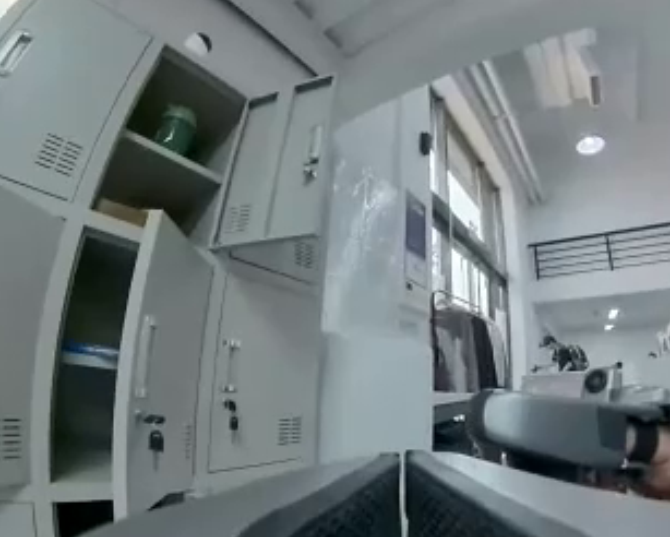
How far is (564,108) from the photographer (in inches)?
157.44

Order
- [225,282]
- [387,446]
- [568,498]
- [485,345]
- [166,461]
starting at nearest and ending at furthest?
1. [568,498]
2. [166,461]
3. [225,282]
4. [387,446]
5. [485,345]

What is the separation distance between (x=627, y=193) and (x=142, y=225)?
7.046 meters

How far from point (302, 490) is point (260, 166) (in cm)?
72.8

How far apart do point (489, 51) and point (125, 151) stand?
1.591 metres

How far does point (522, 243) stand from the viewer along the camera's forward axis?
5.588 m

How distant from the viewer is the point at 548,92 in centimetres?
384.8

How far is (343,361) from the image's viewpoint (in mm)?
893

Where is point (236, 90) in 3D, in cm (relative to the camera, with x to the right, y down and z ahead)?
(-25.8, -44.8, 80.1)

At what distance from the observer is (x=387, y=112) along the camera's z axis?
2340mm

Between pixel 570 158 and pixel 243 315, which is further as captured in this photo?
pixel 570 158

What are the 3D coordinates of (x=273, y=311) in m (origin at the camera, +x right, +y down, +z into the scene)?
(-0.147, 0.100, 0.790)

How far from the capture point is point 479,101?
4114 mm

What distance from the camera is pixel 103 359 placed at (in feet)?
1.803

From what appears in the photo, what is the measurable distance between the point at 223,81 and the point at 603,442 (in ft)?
3.108

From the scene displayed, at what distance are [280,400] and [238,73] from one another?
140.6 centimetres

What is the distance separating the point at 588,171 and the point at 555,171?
634 mm

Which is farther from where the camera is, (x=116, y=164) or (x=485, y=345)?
(x=485, y=345)

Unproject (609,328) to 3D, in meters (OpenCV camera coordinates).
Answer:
(5.176, 1.071, 4.817)

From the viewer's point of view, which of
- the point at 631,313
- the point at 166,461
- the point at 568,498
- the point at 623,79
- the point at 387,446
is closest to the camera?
the point at 568,498

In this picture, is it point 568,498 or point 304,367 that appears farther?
point 304,367

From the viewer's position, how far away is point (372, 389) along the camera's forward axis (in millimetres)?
951

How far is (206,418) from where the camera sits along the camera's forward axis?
615mm
